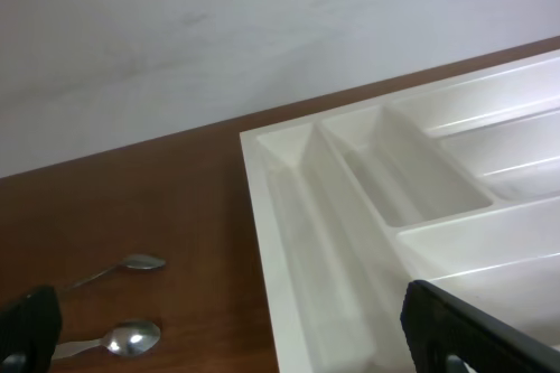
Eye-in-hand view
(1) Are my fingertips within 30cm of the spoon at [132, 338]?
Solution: yes
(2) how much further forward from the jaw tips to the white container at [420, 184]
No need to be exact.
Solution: 24cm
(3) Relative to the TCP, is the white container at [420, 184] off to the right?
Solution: yes
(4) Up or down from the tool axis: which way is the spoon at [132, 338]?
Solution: down
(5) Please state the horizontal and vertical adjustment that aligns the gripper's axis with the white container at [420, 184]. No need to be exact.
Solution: right: 18cm, down: 9cm
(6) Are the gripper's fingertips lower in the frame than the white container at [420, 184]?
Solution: yes
